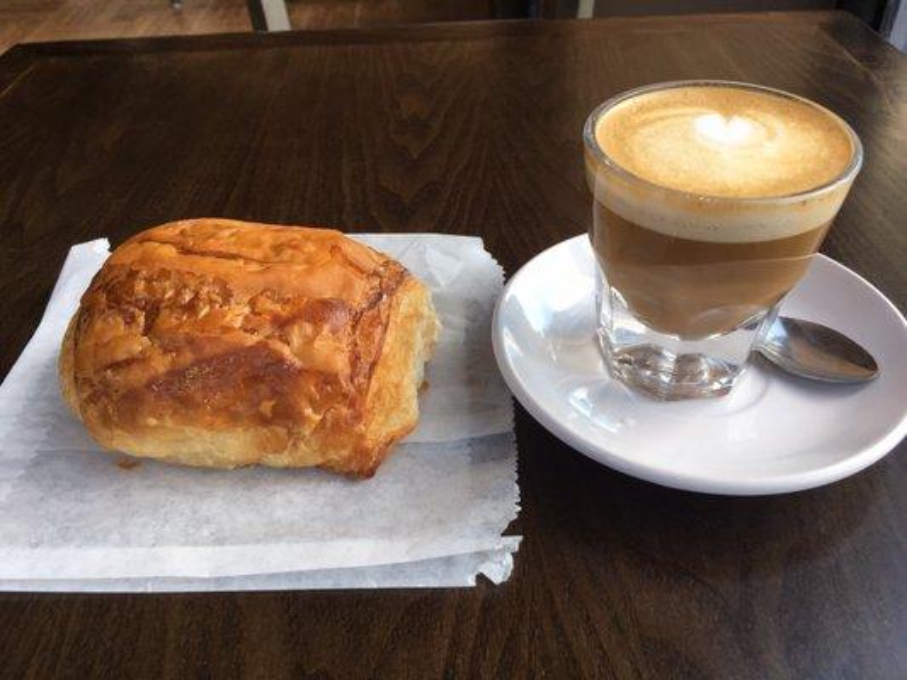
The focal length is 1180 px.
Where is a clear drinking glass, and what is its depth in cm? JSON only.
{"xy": [690, 267], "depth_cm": 35.8}
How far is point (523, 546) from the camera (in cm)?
32.4
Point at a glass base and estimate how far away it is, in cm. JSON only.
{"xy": [673, 352], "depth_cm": 39.6}
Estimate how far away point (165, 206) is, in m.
0.486
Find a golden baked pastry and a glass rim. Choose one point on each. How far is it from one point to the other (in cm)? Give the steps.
Golden baked pastry: pixel (250, 349), depth ≈ 33.3 cm
Glass rim: pixel (712, 198), depth ≈ 33.5 cm
Offset across the image ≈ 13.7 cm
Depth offset = 33.5 - 33.3 = 0.2 cm
Total distance = sqrt(offset across the image^2 + depth offset^2) = sqrt(13.7^2 + 0.2^2) = 13.7 cm
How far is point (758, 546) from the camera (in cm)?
32.3
